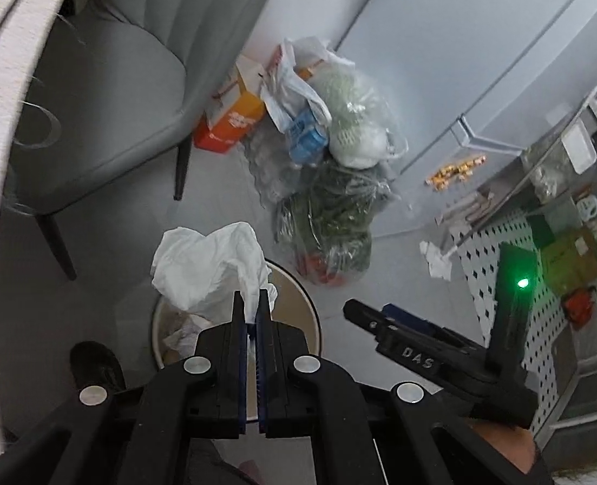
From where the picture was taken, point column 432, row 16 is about 62.9 centimetres away.
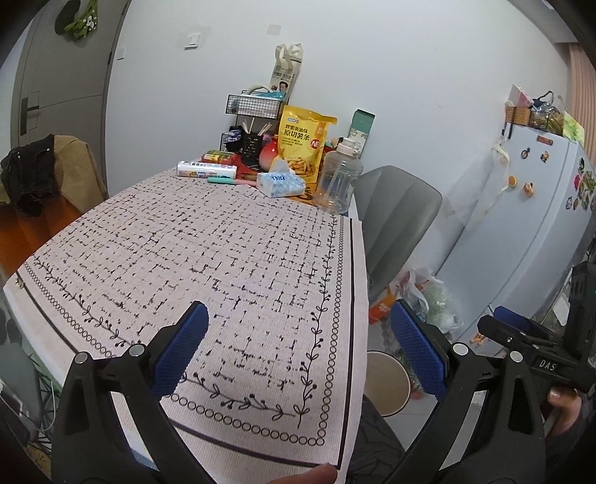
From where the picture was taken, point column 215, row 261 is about 39.3 centimetres away.
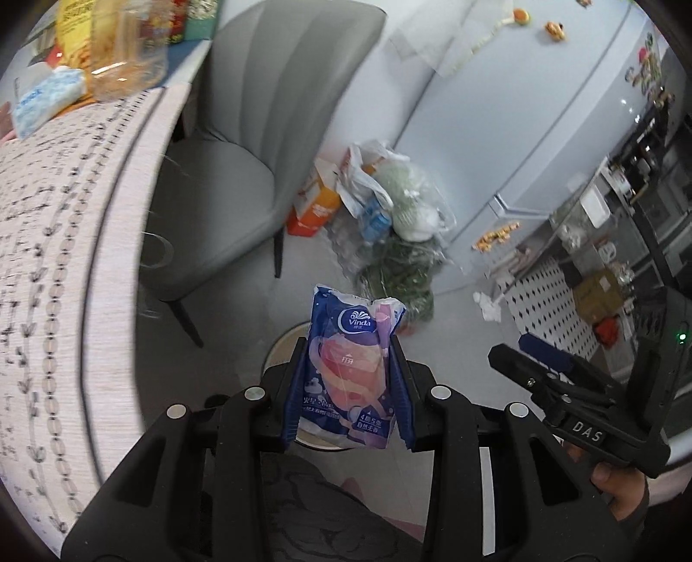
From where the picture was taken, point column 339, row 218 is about 101.5 centimetres away.
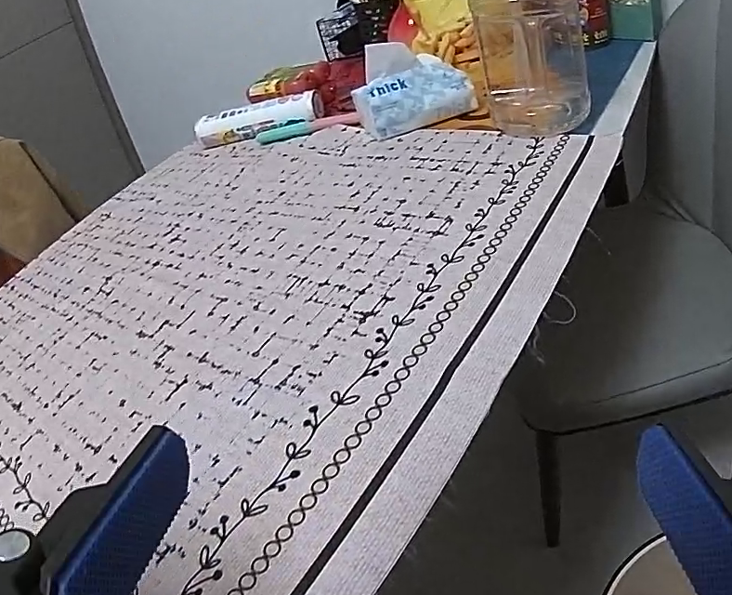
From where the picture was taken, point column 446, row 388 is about 34.8 centimetres away.
